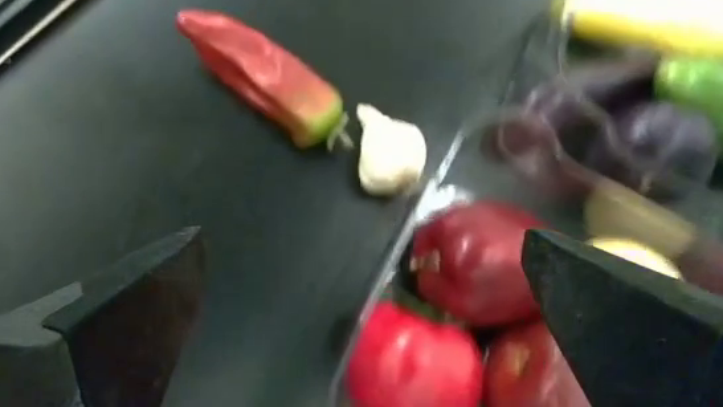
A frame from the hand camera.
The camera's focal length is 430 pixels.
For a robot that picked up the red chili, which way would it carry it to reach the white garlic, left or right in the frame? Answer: right
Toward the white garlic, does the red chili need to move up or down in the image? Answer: down
